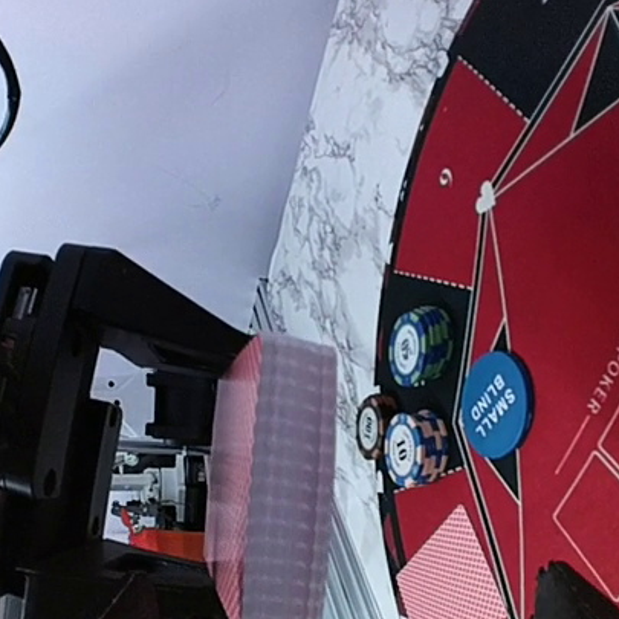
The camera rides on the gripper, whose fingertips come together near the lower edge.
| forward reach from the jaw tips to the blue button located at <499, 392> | 13.1 cm |
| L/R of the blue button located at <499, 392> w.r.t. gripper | right |
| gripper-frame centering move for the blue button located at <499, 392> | right: 6.9 cm, down: 3.5 cm |
